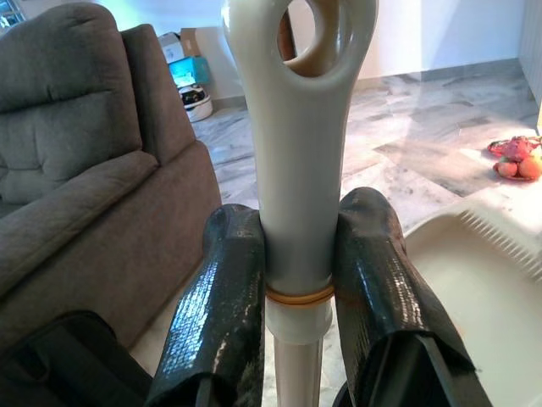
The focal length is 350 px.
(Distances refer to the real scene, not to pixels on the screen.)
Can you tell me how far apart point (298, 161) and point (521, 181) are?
148.3 centimetres

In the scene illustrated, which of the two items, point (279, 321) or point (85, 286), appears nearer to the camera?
point (279, 321)

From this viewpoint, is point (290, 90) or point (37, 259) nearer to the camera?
point (290, 90)

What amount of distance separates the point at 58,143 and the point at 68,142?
0.144ft

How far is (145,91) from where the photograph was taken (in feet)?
3.187

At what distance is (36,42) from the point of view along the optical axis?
2.799ft

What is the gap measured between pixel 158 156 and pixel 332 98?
100.8 cm

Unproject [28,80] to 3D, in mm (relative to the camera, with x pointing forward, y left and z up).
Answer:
(917, 654, 320)

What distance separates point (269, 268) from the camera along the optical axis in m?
0.093

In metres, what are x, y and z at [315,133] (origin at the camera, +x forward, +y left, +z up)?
(0.071, -0.008, 0.014)

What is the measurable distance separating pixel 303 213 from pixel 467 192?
4.593 ft

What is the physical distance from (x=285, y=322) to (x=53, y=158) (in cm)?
108.1

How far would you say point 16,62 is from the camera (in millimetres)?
905

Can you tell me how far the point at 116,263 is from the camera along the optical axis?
2.863 ft

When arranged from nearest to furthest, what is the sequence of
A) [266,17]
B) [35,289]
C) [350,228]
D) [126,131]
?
[266,17] < [350,228] < [35,289] < [126,131]

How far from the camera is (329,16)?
0.069m

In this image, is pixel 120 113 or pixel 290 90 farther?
pixel 120 113

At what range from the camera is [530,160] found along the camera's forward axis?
1234mm

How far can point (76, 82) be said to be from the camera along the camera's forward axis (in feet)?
2.871

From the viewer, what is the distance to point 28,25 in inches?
33.97

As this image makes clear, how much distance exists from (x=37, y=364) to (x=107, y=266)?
238mm

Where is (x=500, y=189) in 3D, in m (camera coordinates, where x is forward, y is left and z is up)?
(1.253, -0.817, 0.045)

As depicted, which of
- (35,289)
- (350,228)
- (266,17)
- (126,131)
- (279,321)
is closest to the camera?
(266,17)
